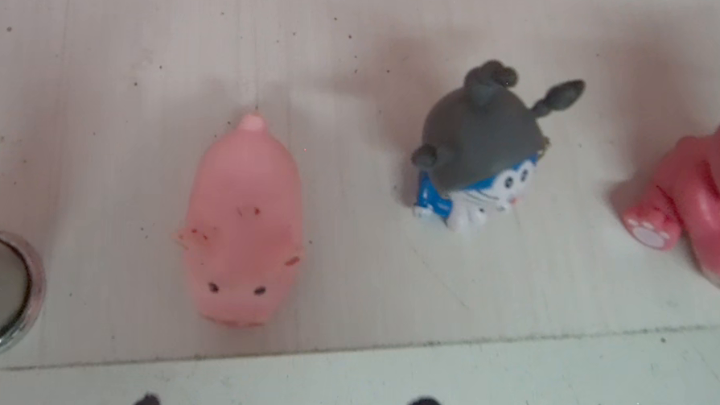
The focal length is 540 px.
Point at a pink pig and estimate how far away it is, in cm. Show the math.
Position in the image: (245, 223)
Edge pixels: (184, 221), (303, 218)
Span in the image = sqrt((303 - 184)**2 + (221 - 218)**2) = 119 px
Real span ~ 3.0 cm
Depth = focal length * real span / span in the image = 540 * 3.0 / 119 = 13.6 cm
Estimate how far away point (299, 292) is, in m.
0.152
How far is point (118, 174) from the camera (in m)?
0.161
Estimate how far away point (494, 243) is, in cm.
16.0
